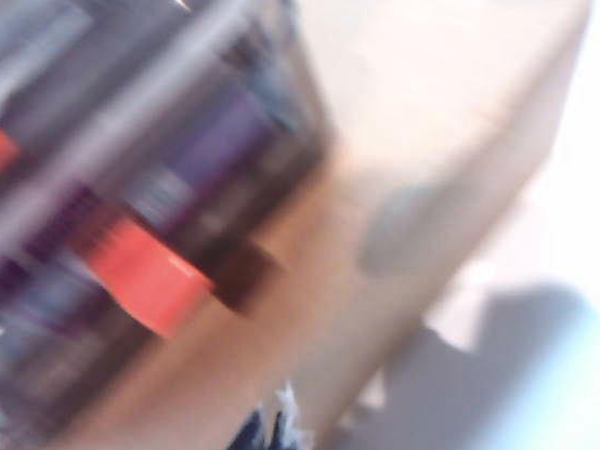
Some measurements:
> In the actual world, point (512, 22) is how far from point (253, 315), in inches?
roughly 4.2 in
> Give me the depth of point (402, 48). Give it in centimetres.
roughly 14.5 cm
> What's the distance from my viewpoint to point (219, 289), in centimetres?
roughly 13.2 cm
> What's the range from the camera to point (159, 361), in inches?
roughly 5.1 in
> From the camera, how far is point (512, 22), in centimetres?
roughly 13.7 cm
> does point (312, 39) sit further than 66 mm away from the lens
yep
